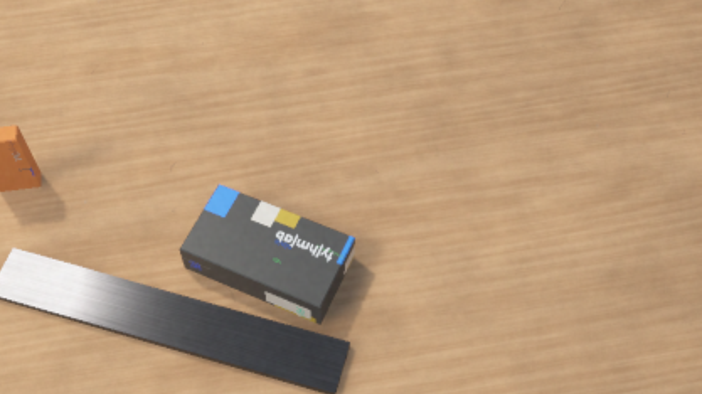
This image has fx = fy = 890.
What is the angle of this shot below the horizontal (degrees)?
59°
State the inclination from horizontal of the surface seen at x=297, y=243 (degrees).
0°
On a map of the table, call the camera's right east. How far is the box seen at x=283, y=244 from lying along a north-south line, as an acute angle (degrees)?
69°
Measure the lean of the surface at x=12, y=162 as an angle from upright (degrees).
0°
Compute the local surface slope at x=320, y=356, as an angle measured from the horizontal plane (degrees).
0°
